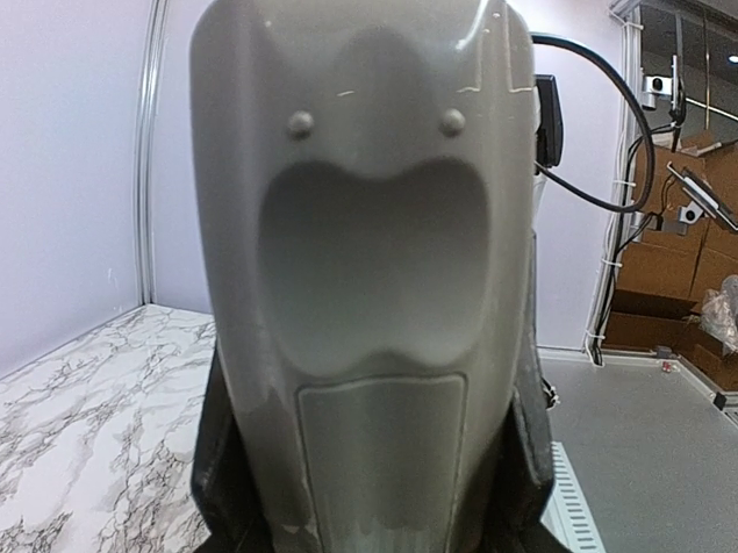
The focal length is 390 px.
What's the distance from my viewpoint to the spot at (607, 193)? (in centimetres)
66.4
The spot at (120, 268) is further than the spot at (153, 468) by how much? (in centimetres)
41.5
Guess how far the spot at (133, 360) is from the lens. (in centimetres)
56.6
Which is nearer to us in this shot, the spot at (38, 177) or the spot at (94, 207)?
spot at (38, 177)
